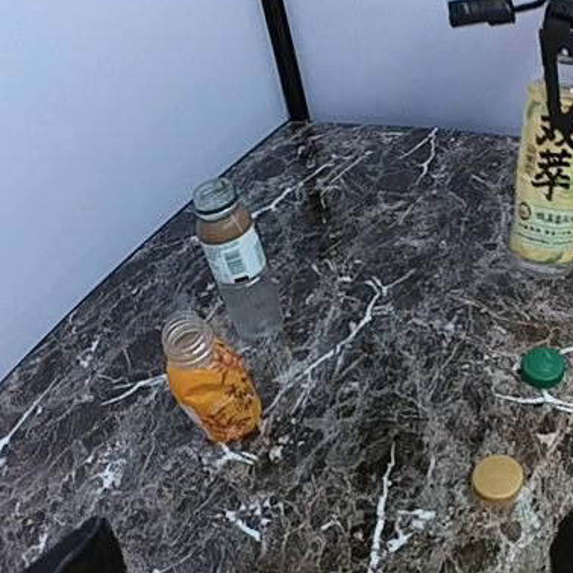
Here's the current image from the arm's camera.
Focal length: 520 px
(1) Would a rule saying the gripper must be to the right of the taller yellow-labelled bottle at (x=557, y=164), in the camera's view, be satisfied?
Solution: no
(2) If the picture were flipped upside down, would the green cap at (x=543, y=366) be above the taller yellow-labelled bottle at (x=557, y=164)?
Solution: yes
